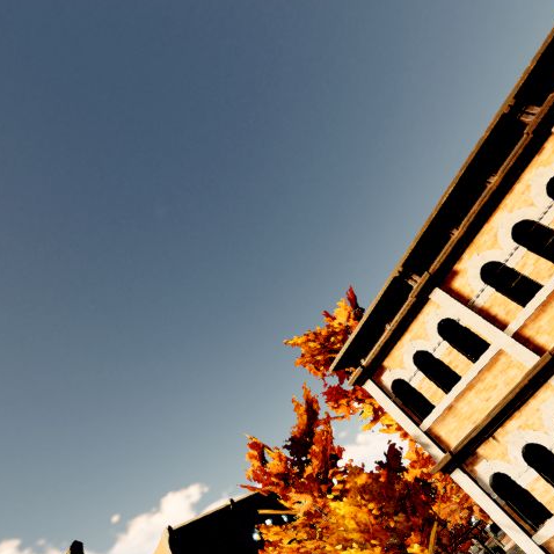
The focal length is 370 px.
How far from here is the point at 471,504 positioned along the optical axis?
15.4m

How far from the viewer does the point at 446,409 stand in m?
8.69

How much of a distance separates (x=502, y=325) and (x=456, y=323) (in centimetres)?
99

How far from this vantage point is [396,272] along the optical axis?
9394 mm

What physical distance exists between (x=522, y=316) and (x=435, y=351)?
1.95 meters

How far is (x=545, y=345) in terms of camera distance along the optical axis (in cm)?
753

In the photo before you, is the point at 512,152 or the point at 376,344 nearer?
the point at 512,152

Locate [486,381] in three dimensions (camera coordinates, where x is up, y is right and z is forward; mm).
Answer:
(-2330, 4538, 8183)

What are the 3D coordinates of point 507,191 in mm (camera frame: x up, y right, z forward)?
(1719, 4792, 8232)

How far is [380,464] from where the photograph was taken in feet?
34.2

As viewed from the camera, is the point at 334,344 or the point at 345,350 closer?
the point at 345,350

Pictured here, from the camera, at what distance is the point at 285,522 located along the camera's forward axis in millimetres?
27030

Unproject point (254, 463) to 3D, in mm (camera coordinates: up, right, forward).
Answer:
(-5757, -688, 10927)

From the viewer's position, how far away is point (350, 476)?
29.4 ft

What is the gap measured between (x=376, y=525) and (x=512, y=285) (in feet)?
20.6

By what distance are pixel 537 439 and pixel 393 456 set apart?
4069 millimetres

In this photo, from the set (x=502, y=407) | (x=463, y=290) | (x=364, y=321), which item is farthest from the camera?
(x=364, y=321)

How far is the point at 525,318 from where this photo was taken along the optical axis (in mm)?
7723

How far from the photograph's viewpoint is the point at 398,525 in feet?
27.7

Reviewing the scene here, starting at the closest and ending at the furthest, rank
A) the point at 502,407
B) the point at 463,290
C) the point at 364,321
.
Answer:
the point at 502,407, the point at 463,290, the point at 364,321

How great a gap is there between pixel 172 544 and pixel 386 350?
21.6 m

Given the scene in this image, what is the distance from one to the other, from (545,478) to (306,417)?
617 cm
